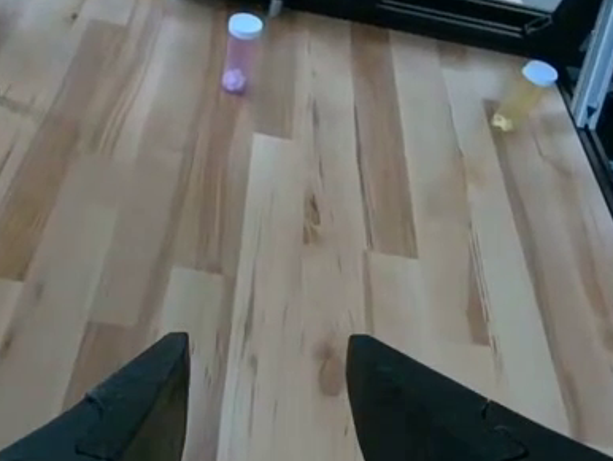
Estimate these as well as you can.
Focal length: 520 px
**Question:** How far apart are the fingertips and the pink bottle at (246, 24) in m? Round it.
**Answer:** about 0.36 m

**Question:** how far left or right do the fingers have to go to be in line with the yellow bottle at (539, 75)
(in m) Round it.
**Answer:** 0.25 m to the right

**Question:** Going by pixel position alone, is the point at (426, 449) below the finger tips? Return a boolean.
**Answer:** true

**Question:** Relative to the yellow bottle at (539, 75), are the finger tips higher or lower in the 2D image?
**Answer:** lower

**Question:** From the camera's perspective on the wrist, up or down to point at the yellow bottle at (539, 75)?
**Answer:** up

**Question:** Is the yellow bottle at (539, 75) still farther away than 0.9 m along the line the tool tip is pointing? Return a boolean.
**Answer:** false

